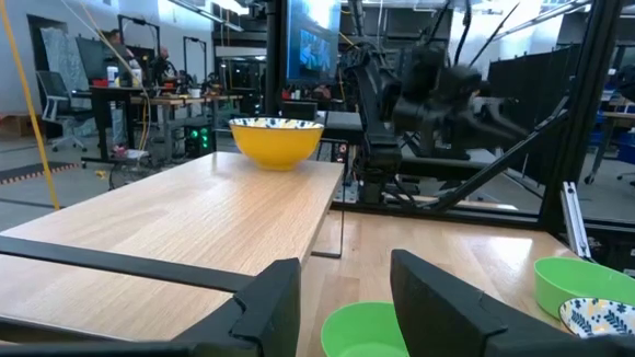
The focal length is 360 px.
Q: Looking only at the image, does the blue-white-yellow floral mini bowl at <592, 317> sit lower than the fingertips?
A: yes
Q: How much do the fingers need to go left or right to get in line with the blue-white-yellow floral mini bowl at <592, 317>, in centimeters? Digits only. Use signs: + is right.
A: 28.6
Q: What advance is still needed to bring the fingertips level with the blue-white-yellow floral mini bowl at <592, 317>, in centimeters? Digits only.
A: 20.8
